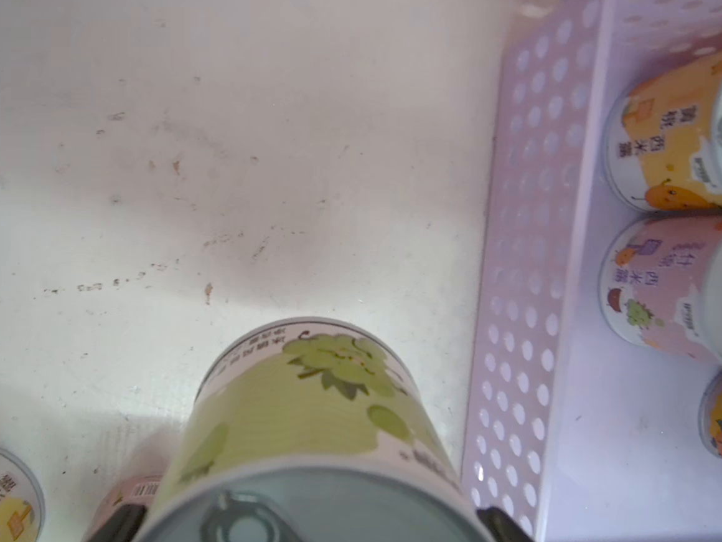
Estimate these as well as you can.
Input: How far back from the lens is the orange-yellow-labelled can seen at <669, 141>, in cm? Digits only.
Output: 23.2
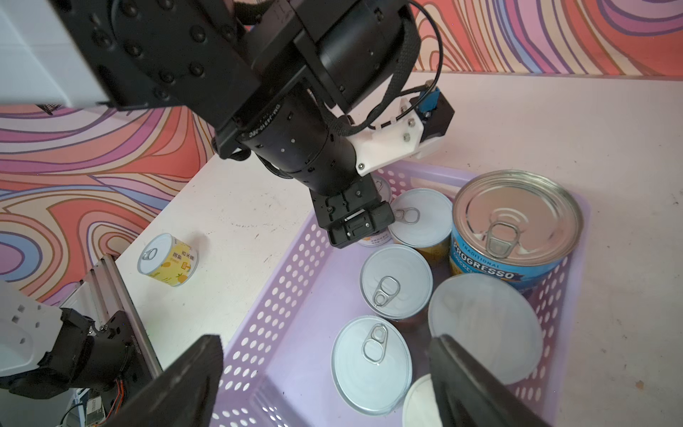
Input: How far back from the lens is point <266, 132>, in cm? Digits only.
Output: 16.1
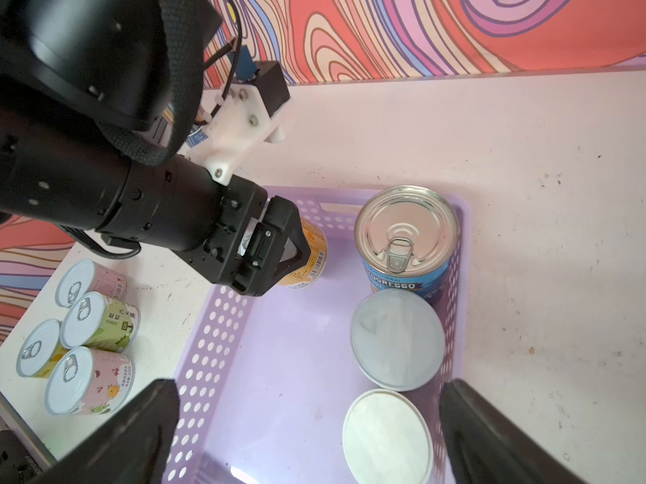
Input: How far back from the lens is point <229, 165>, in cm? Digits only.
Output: 19.1
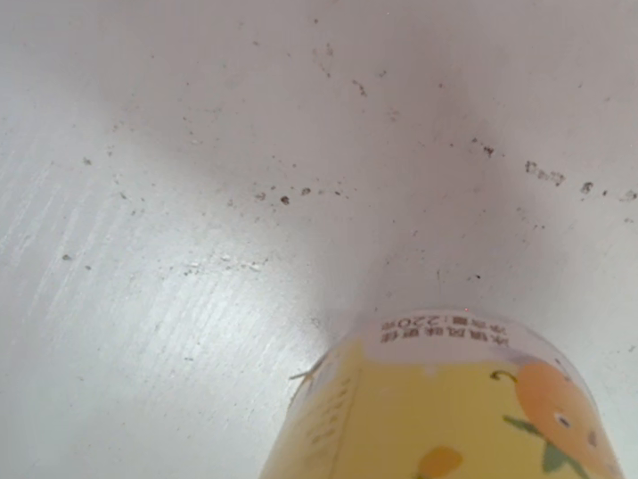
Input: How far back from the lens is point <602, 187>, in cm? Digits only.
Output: 16.0
